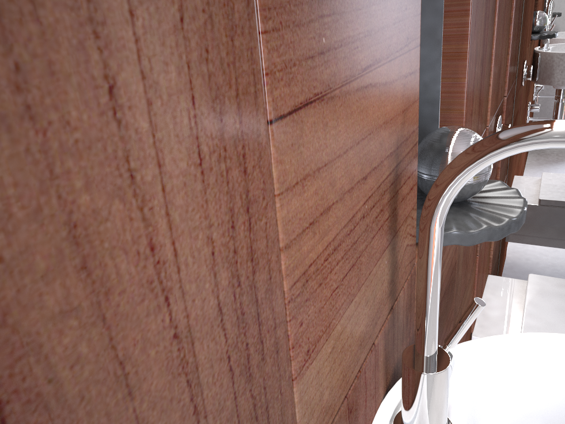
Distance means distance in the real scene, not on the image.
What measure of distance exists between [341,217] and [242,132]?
0.48 ft

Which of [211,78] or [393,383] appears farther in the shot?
[393,383]

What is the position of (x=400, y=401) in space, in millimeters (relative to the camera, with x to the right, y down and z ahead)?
(120, 193, 520)

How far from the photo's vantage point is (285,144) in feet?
0.88

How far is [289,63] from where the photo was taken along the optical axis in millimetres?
261

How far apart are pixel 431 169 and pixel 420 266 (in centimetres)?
28

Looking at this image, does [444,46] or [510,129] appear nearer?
[510,129]

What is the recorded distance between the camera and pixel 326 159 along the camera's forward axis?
319 millimetres

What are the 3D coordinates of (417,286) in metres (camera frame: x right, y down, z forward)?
(0.11, 0.06, 0.42)

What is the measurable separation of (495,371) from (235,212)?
1.62 feet

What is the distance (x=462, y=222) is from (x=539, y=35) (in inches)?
46.0

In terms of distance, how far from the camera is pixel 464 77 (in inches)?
31.3

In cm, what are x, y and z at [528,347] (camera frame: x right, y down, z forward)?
(28, 16, 59)

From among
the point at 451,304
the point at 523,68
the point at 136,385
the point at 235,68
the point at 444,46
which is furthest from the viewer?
the point at 523,68

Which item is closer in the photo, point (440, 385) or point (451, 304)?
point (440, 385)

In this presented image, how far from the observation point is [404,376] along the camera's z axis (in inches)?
17.8

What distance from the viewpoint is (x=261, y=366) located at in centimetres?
27

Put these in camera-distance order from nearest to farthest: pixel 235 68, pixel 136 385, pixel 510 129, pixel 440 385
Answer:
pixel 136 385
pixel 235 68
pixel 510 129
pixel 440 385

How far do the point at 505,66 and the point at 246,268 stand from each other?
1.27 m

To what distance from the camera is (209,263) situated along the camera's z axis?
8.5 inches

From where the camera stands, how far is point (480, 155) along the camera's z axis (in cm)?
35

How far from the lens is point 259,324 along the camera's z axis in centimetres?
26

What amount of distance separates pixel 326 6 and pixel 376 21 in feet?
0.32
